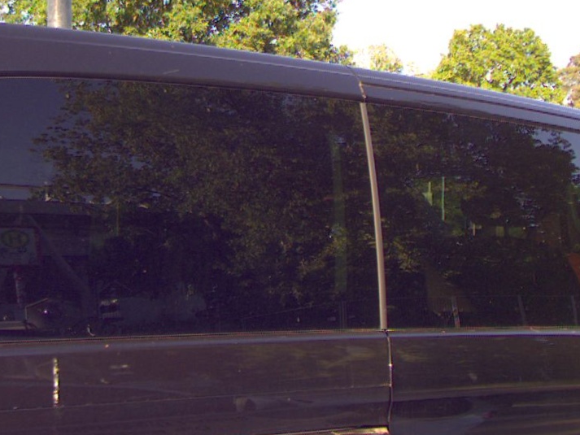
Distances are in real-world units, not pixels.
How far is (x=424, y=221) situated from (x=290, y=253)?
44 centimetres

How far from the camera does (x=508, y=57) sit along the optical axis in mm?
79390

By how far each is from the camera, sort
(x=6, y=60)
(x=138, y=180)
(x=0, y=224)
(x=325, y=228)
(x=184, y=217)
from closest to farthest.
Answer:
(x=0, y=224)
(x=6, y=60)
(x=138, y=180)
(x=184, y=217)
(x=325, y=228)

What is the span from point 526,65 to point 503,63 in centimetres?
221

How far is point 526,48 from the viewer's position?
79.9m

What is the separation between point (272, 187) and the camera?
5.35 feet

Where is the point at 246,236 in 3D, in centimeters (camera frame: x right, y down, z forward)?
(-9, 4, 171)

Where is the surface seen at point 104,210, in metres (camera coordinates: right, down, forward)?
(-0.36, -0.01, 1.55)

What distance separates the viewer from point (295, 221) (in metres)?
1.78

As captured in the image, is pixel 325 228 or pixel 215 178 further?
pixel 325 228

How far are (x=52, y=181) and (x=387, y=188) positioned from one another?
882 millimetres

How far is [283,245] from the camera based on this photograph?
1.81 meters

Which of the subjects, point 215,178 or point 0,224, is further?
point 215,178

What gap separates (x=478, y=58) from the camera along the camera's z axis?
268 feet

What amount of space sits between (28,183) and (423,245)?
991 millimetres

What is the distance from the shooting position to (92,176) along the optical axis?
152cm

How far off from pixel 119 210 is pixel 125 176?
73 mm

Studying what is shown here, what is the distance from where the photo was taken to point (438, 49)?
275 ft

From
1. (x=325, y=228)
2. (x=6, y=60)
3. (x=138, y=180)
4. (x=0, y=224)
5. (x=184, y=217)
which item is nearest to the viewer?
(x=0, y=224)

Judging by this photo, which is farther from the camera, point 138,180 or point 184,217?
point 184,217

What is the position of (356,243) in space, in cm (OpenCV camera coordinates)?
(16, 6, 199)

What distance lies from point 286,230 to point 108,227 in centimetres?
41

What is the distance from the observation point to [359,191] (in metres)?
2.05
